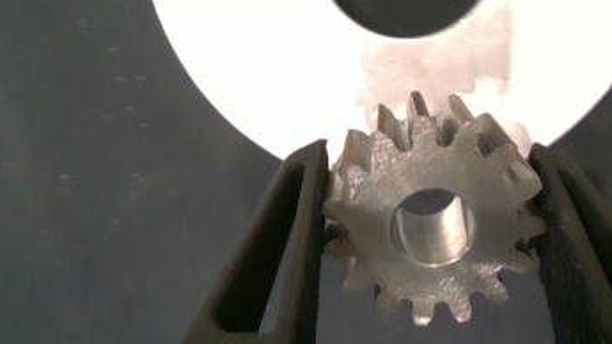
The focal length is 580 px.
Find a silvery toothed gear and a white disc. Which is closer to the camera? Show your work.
Silvery toothed gear: pixel (435, 181), depth ≈ 10.4 cm
White disc: pixel (290, 66), depth ≈ 16.0 cm
Compare the depths: 10.4 < 16.0
Closer to the camera: silvery toothed gear
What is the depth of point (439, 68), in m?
0.162
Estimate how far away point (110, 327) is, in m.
0.187
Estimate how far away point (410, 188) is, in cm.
10.4
